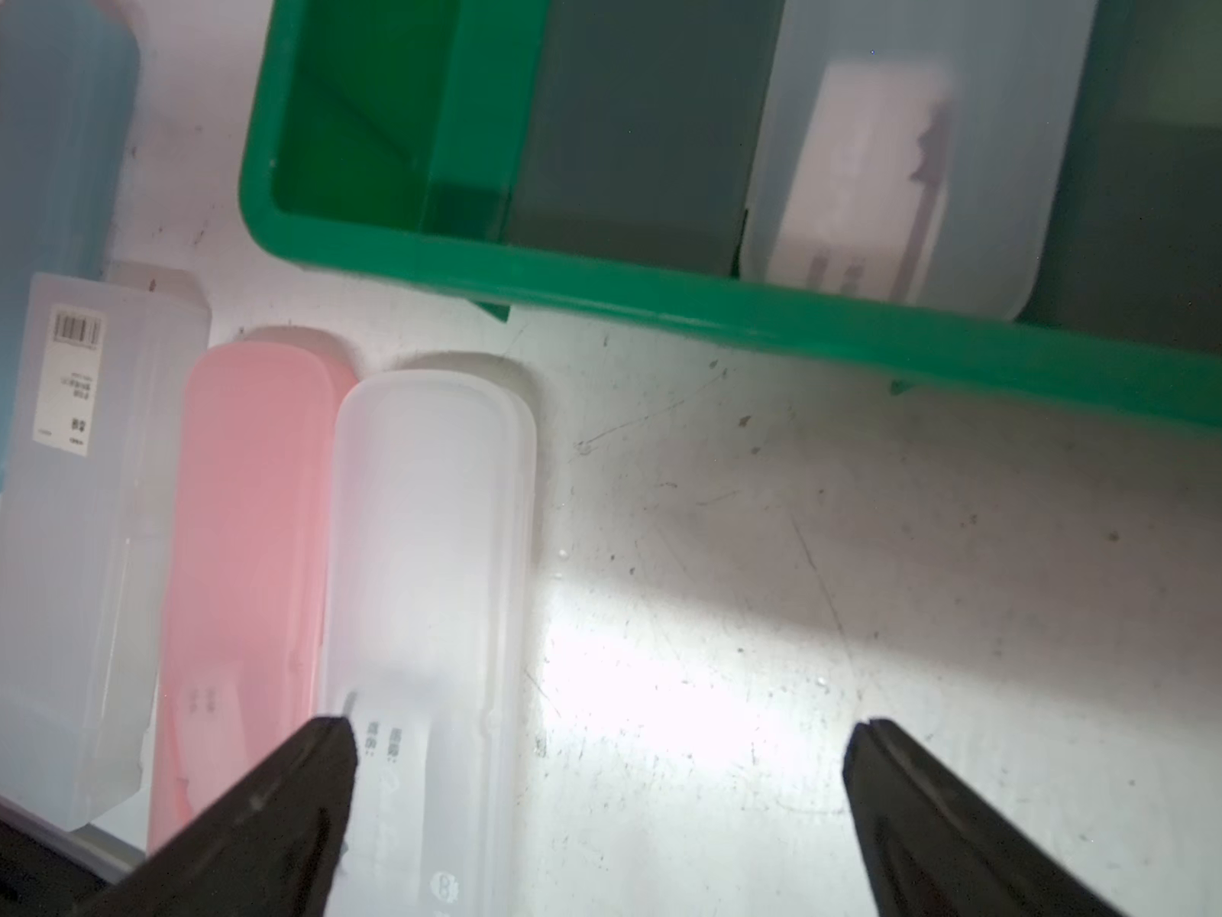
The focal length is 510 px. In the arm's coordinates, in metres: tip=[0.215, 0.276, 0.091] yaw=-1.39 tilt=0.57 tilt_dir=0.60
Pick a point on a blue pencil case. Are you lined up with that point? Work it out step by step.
Blue pencil case: pixel (28, 238)
Going straight down, the gripper lands at: (681, 632)
Offset right in the picture ≈ -0.289 m
Offset up in the picture ≈ 0.146 m
Picture right, in the arm's axes = (cos(yaw), sin(yaw)) = (cos(-1.39), sin(-1.39)) = (0.180, -0.984)
Picture up, in the arm's axes = (-sin(yaw), cos(yaw)) = (0.984, 0.180)
Move = offset right × picture right + offset up × picture up = -0.289 × (0.180, -0.984) + 0.146 × (0.984, 0.180) = (0.092, 0.311) m
New position = tip + move = (0.215, 0.276) + (0.092, 0.311) = (0.307, 0.587) m
Length of the move = √(0.092² + 0.311²) = 0.324 m
Lined up (within 0.02 m)? 0.324 ≥ 0.02, so no
